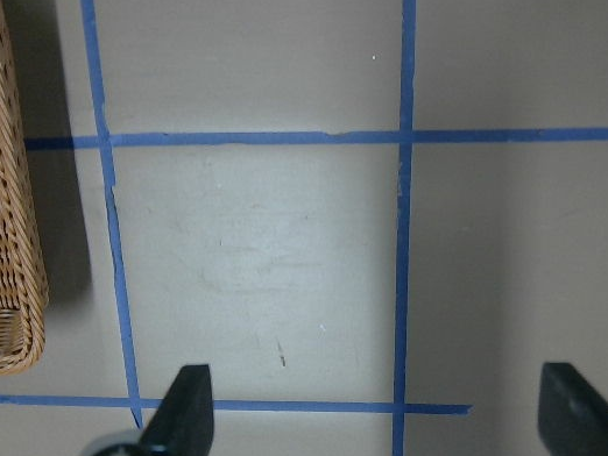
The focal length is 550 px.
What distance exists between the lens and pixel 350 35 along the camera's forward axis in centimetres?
40.1

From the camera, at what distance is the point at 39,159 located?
0.45 m

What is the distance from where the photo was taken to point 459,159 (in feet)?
1.36

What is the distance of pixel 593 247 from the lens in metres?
0.42

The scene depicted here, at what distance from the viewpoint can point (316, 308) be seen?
45.6 cm

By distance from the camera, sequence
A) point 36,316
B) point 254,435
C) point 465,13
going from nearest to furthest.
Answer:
point 465,13, point 36,316, point 254,435

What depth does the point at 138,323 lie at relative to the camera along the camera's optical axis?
0.48m

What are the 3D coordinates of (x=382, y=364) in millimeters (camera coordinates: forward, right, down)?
(461, 67, 117)

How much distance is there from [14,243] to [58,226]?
59 mm

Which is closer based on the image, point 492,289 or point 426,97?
point 426,97

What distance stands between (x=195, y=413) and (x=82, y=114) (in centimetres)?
36.7

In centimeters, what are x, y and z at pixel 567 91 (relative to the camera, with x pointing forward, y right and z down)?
(39.3, 19.4, -10.1)

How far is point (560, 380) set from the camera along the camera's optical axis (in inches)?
5.00

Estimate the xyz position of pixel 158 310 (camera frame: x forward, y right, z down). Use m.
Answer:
(0.472, -0.123, 0.070)

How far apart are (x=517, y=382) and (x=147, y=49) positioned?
402mm

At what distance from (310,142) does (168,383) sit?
248 mm

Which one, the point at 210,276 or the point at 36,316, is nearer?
the point at 36,316

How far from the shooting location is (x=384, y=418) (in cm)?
47.4

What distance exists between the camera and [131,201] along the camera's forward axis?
45.1 cm

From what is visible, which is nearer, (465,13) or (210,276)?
(465,13)

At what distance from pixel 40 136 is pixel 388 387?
35.3 cm

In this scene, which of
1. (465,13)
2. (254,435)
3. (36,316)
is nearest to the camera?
(465,13)

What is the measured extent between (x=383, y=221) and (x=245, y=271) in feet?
0.40
